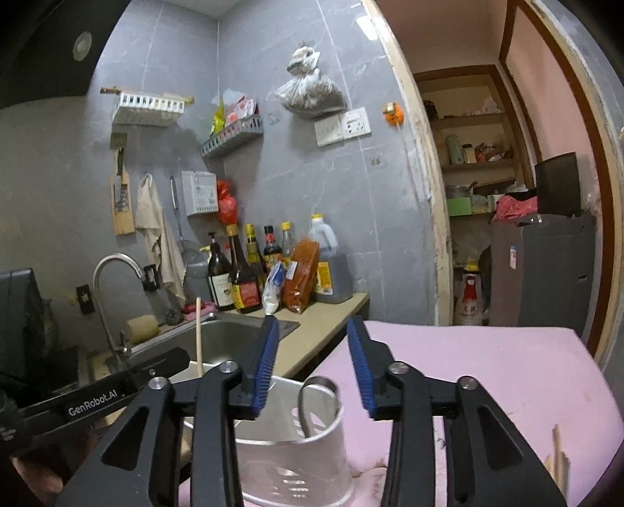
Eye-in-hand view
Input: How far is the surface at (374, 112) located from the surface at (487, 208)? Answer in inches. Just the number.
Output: 53.9
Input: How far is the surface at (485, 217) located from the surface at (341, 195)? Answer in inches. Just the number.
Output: 57.5
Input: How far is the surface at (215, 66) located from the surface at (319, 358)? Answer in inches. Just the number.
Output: 51.7
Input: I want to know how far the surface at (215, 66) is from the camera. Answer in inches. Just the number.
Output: 32.6
